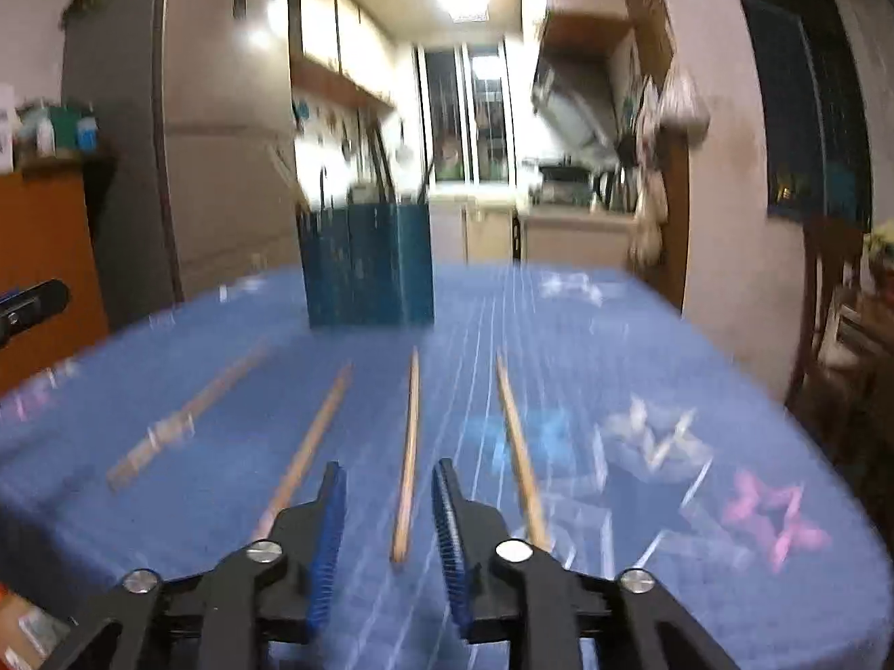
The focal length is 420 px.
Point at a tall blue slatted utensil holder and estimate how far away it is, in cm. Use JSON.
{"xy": [371, 264], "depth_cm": 42.1}
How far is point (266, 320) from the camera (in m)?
0.530
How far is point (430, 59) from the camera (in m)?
2.918
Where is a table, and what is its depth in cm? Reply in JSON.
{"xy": [698, 606], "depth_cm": 10.6}
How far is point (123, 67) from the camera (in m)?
0.740
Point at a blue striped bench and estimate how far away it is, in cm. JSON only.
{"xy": [388, 646], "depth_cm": 12.1}
